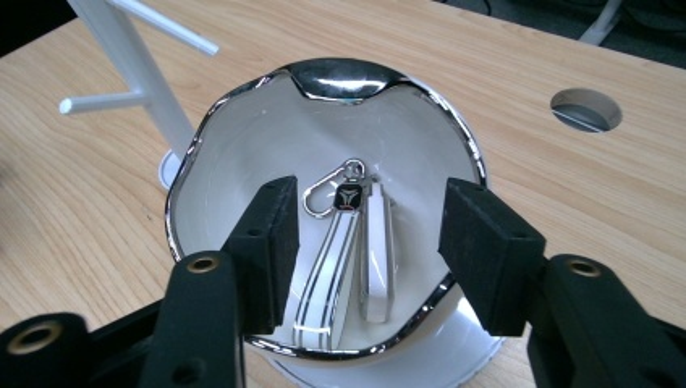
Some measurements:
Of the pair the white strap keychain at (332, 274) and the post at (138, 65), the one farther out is the post.
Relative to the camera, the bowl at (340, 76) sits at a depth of 5.4 inches.
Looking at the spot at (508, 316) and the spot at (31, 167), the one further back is the spot at (31, 167).
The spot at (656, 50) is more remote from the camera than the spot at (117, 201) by 34.3 inches.
